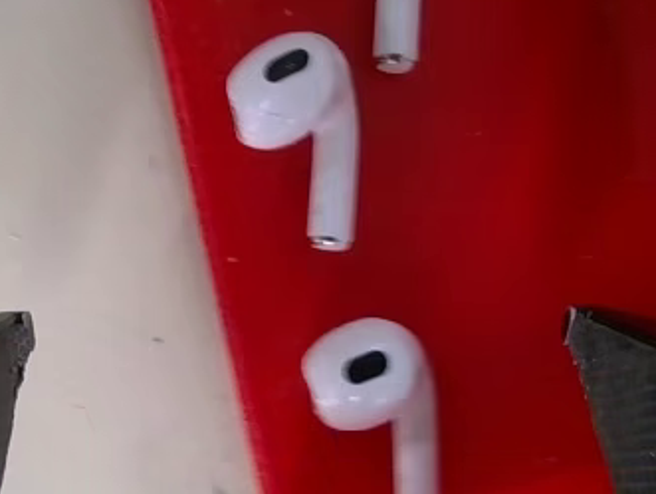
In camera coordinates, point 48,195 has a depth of 0.143 m.
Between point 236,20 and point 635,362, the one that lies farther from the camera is point 236,20.
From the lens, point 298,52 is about 0.120 m away.
